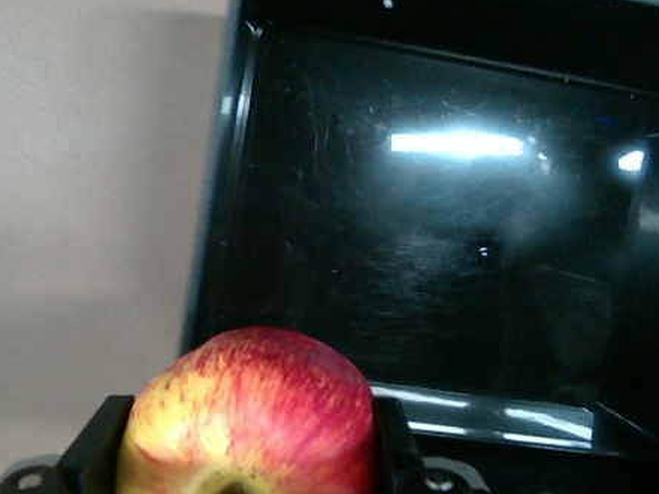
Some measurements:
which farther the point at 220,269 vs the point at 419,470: The point at 220,269
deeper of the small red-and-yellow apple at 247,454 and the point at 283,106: The point at 283,106
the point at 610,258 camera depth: 0.353 meters
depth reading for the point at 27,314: 0.310 meters
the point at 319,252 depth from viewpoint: 0.328 meters
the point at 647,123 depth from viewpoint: 0.347 meters
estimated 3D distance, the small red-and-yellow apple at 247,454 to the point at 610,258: 0.296 meters
